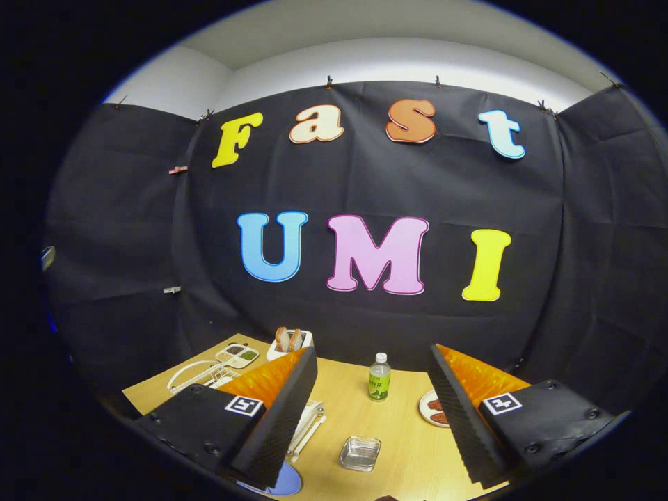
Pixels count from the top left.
How far away from the viewer does point [353, 249] sit (cm)?
79.4 centimeters.

How far away from the viewer does point [451, 114] sit (cm)?
66.6 centimeters.

How far away from the viewer does point [423, 254] sit (cm)?
73.0 centimeters.

How far away from the viewer does point [243, 107] sit (cm)?
94.0 centimeters.

How far away from the viewer does point [207, 150] sit (cm)?
99.9 centimeters.

